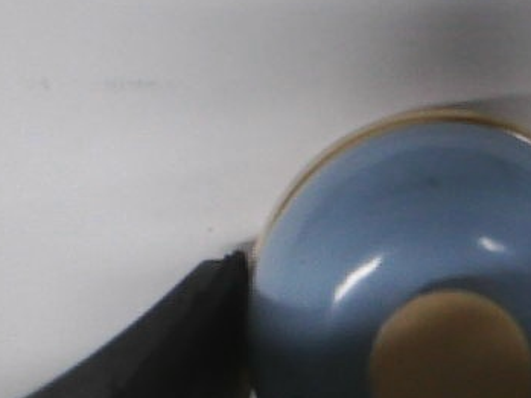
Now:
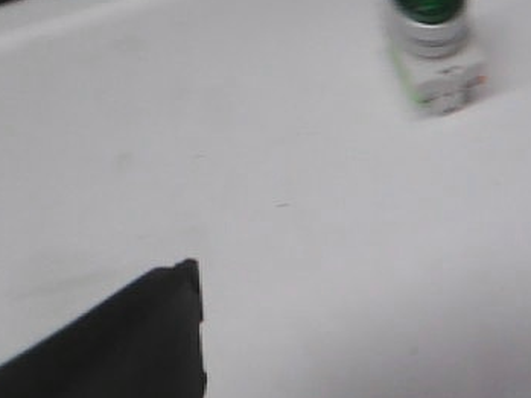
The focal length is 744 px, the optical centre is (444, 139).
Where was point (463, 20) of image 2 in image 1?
out of view
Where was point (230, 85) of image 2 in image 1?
out of view
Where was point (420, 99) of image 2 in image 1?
out of view
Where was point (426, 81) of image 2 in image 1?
out of view
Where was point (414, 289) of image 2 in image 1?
out of view
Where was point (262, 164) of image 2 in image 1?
out of view
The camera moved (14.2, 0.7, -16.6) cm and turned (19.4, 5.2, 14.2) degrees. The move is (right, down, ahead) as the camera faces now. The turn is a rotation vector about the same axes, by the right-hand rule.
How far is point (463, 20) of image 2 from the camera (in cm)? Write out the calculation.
Match in image 1: out of view, so can't triangulate
Depth ≈ 25.5 cm
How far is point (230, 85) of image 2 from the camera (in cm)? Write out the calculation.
Match in image 1: out of view, so can't triangulate
Depth ≈ 31.8 cm
